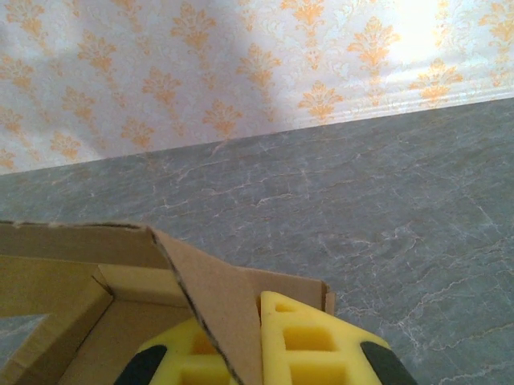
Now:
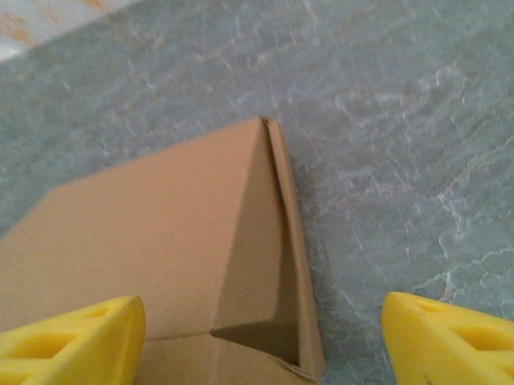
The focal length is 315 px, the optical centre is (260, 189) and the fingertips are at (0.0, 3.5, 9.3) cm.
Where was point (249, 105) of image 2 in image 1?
[247, 232]
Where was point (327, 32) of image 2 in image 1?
[316, 191]
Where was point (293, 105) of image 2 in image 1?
[283, 237]
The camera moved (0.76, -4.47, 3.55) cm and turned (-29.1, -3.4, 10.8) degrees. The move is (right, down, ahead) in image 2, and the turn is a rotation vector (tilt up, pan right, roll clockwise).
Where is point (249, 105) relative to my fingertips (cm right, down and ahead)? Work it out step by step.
In image 1: (247, 232)
Lens distortion: small
Without the rotation = (247, 232) rotated by (29.1, 3.4, -10.8) degrees = (259, 67)
Shift in y = 67 - 105 = -38 px
Pixels from centre = 67 - 189 = -122 px
Depth = (focal length * move down - pixels from centre * move ahead) / shift = (315 * (-4.47) - (-122) * 3.55) / (-38) = (-1408.05 - (-433.1)) / (-38) = -974.95 / (-38) = 25.7 cm
Right of the camera = (x - centre x) * depth / focal length = (249 - 260) * 25.7 / 315 = -0.9 cm
Down from the camera = (y - centre y) * depth / focal length = (105 - 189) * 25.7 / 315 = -6.9 cm
From the fingertips = (right, down, depth) - fingertips = (-0.9, -6.9, 25.7) - (0.0, 3.5, 9.3) = (-0.9, -10.4, 16.4) cm
Between the fingers? no
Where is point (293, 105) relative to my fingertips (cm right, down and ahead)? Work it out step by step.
In image 1: (283, 237)
Lens distortion: small
Without the rotation = (283, 237) rotated by (29.1, 3.4, -10.8) degrees = (297, 65)
Shift in y = 65 - 105 = -40 px
Pixels from centre = 65 - 189 = -124 px
Depth = (focal length * move down - pixels from centre * move ahead) / shift = (315 * (-4.47) - (-124) * 3.55) / (-40) = (-1408.05 - (-440.2)) / (-40) = -967.85 / (-40) = 24.2 cm
Right of the camera = (x - centre x) * depth / focal length = (293 - 260) * 24.2 / 315 = 2.5 cm
Down from the camera = (y - centre y) * depth / focal length = (105 - 189) * 24.2 / 315 = -6.5 cm
From the fingertips = (right, down, depth) - fingertips = (2.5, -6.5, 24.2) - (0.0, 3.5, 9.3) = (2.5, -10.0, 14.9) cm
Between the fingers? no
